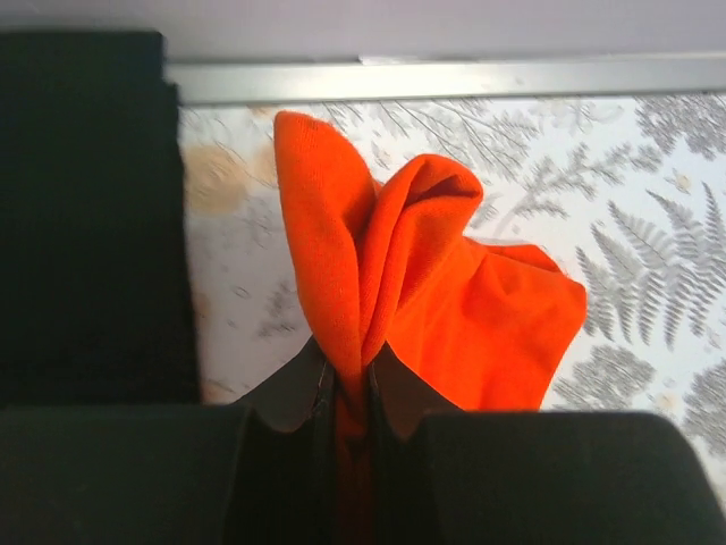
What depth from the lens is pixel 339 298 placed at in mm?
101

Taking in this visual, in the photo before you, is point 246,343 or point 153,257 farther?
point 246,343

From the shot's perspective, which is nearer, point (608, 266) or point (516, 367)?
point (516, 367)

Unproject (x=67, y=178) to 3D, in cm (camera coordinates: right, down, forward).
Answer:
(-13.6, -4.6, 20.9)

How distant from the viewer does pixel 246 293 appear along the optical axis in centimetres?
23.9

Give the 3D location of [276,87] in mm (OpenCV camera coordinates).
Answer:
(-43, -104, 244)

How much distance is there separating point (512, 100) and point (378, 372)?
231 mm

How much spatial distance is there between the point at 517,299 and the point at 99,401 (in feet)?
0.721

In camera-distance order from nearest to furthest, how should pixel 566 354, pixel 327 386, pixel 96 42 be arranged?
pixel 327 386 → pixel 96 42 → pixel 566 354

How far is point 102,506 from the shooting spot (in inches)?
1.14

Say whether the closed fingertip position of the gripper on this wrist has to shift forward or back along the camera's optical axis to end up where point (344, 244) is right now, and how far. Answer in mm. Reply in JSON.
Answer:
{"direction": "back", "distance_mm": 46}

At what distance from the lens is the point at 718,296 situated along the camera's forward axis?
289 mm

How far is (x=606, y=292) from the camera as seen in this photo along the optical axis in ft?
0.904

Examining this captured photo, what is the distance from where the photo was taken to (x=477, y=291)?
236 millimetres

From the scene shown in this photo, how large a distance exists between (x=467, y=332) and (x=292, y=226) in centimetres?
15.1

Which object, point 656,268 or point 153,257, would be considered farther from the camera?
point 656,268

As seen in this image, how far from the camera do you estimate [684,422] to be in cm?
28.3

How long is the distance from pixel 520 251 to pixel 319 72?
6.08 inches

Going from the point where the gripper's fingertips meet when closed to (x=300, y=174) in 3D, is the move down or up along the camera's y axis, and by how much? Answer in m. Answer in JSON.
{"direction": "up", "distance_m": 0.043}

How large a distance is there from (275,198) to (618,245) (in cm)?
21.4

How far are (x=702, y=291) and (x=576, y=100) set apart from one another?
0.490 ft

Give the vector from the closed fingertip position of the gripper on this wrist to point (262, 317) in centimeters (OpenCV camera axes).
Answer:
(-4.8, 0.4, 9.1)

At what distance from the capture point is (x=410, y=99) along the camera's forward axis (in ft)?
0.843

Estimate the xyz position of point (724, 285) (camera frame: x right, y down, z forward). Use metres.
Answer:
(0.244, 0.006, 0.290)

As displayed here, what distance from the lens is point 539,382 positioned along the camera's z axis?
248 mm

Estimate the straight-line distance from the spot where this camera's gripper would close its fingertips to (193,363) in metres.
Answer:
0.116

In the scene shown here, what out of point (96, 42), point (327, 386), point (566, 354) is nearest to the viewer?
point (327, 386)
